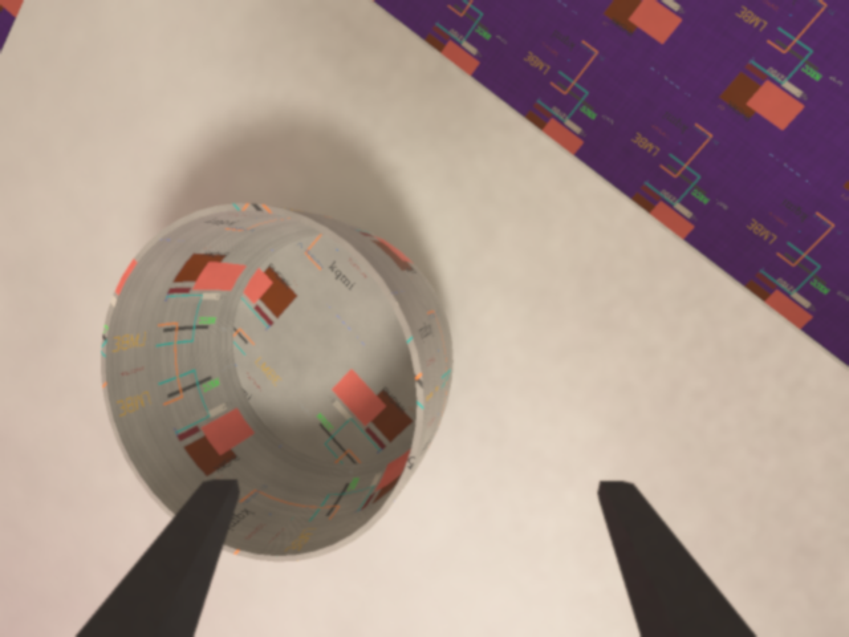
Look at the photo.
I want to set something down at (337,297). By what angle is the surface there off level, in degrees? 0
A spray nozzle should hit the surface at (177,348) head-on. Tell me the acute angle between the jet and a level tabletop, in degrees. 4
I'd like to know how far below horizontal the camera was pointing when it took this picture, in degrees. 73
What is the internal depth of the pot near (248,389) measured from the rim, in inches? 4.0
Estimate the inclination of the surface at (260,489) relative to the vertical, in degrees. 4
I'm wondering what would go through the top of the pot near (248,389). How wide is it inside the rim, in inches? 6.9
